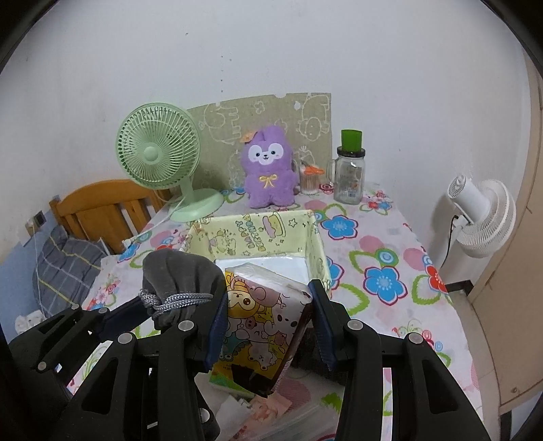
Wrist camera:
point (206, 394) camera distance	169 mm
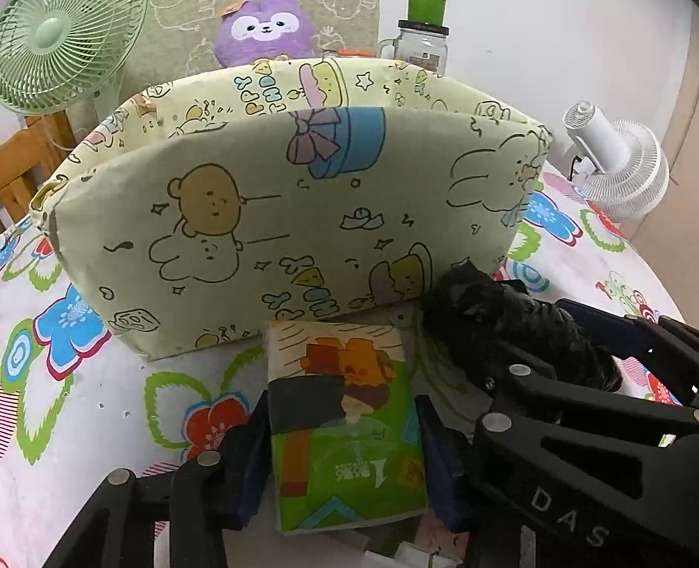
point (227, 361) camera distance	133 mm
